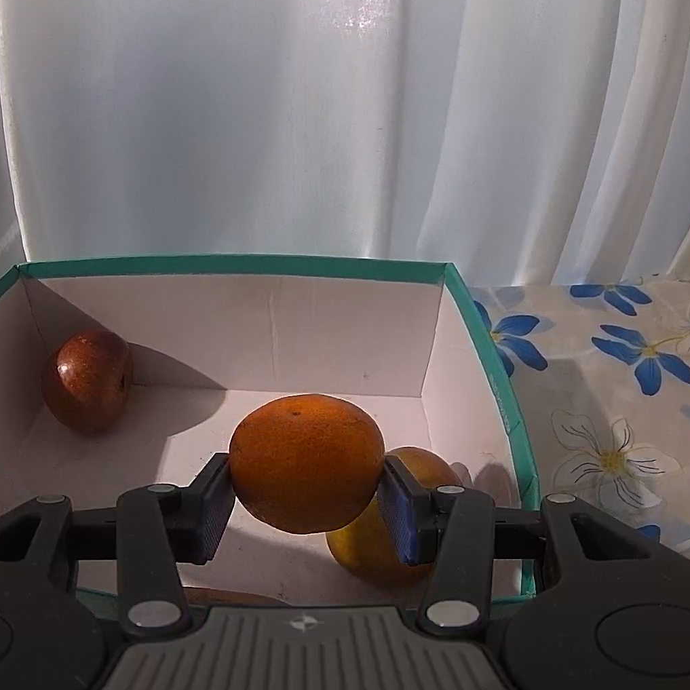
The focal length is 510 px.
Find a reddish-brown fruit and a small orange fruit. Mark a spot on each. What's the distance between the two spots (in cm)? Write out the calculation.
Reddish-brown fruit: pixel (87, 375), depth: about 28.2 cm
Small orange fruit: pixel (306, 458), depth: about 11.9 cm
Gap in the image plane: about 12.8 cm
Depth gap = 28.2 - 11.9 = 16.3 cm
Straight-line distance = sqrt(gap in the image plane^2 + depth gap^2) = sqrt(12.8^2 + 16.3^2) = 20.7 cm
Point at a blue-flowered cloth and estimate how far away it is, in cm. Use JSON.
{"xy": [661, 412], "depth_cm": 31.8}
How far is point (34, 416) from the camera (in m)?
0.322
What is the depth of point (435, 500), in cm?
9.7
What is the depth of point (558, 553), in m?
0.067
